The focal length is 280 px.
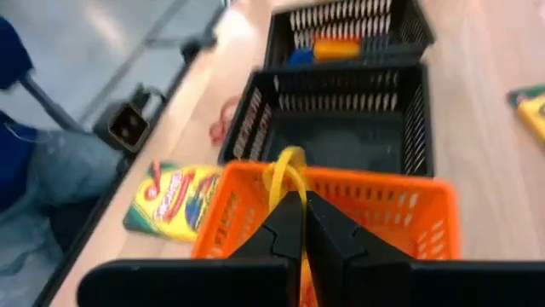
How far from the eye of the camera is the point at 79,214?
688 mm

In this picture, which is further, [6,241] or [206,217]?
[6,241]

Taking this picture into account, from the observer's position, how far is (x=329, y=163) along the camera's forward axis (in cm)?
25.6

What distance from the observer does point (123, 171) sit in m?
0.32

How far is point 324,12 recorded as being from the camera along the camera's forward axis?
32.9 centimetres

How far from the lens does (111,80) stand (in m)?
2.11

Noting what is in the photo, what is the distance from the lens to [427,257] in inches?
6.67

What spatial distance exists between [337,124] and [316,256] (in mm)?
212

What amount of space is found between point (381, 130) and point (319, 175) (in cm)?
10.9

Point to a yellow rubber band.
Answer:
(285, 170)

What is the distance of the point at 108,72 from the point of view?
220.6 centimetres

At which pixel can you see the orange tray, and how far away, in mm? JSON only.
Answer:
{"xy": [382, 217], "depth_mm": 198}

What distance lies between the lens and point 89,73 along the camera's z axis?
7.435ft

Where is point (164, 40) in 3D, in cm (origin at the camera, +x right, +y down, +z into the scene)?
(-89.8, -94.1, 225.4)

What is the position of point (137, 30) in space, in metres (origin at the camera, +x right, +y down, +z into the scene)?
(-1.255, -1.146, 2.514)

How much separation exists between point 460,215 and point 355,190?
0.286ft

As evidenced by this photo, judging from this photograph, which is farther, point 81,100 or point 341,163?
point 81,100

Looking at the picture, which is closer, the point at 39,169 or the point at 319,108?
the point at 319,108

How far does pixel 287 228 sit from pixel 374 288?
0.03 meters
